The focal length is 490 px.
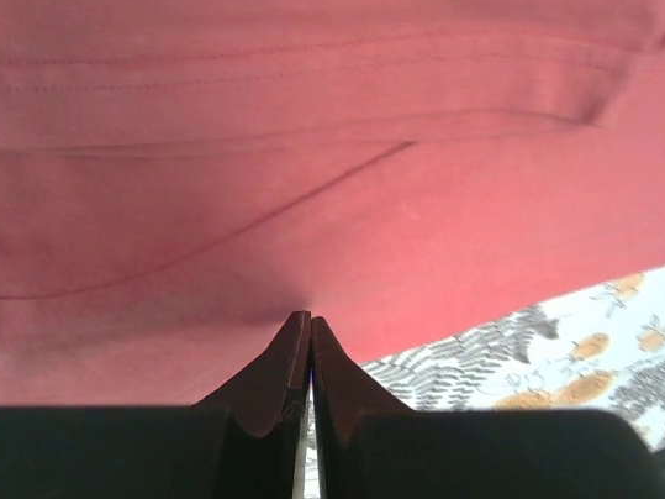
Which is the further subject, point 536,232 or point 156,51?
point 536,232

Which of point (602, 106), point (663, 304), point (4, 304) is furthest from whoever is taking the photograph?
point (663, 304)

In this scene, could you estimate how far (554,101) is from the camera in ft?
0.480

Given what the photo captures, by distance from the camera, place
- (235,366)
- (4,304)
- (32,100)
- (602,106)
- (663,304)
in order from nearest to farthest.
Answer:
(32,100)
(4,304)
(602,106)
(235,366)
(663,304)

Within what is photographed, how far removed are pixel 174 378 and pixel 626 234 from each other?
0.180 m

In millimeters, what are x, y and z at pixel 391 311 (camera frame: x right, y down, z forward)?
(22, 23, 182)

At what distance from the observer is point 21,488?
2.9 centimetres

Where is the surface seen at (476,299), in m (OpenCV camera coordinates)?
(0.057, 0.020, 0.194)

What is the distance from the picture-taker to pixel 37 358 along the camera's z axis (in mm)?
145

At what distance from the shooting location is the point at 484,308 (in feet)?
0.656

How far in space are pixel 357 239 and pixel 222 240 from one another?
0.043 metres

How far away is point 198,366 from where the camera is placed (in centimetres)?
16.9

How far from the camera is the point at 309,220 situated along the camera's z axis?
15.0 cm

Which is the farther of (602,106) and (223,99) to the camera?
(602,106)

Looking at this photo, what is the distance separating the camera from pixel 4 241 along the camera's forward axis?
0.416 ft

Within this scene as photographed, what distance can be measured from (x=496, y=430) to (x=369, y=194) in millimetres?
122

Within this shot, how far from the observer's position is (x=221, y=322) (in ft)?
0.525

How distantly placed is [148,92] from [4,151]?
39mm

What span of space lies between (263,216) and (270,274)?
0.066 ft

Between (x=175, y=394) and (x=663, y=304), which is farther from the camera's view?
(x=663, y=304)

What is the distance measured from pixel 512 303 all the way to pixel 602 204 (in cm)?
5.1

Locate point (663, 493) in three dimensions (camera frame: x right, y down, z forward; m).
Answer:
(0.021, 0.015, 0.031)

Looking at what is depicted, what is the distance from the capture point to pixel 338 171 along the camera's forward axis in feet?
0.477
